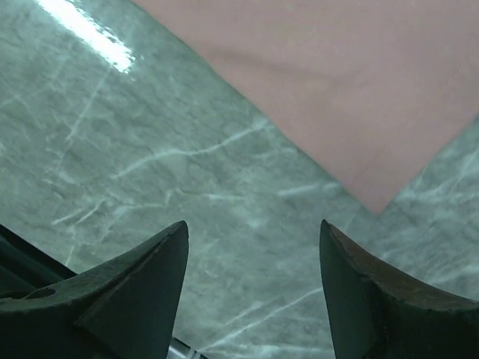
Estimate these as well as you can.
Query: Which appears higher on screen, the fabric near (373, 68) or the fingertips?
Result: The fabric near (373, 68).
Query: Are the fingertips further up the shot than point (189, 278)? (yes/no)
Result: Yes.
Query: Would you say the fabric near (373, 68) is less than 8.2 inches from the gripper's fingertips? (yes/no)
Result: Yes.
